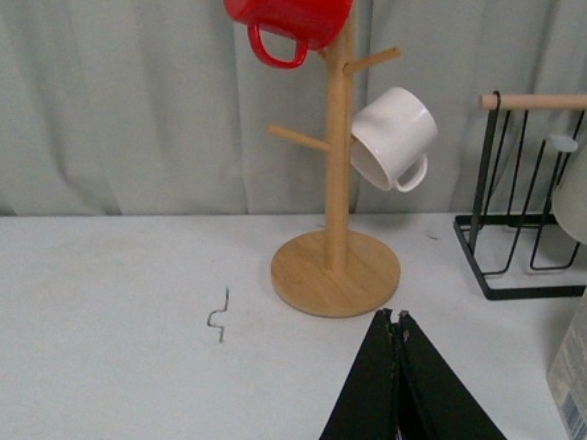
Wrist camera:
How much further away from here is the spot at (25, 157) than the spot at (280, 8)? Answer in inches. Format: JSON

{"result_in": 8.8}

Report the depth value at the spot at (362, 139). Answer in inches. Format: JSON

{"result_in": 17.2}

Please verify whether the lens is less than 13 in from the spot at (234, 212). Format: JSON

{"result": false}

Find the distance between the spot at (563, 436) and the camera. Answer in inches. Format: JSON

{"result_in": 14.6}

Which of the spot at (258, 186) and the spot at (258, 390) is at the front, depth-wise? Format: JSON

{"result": "spot at (258, 390)"}

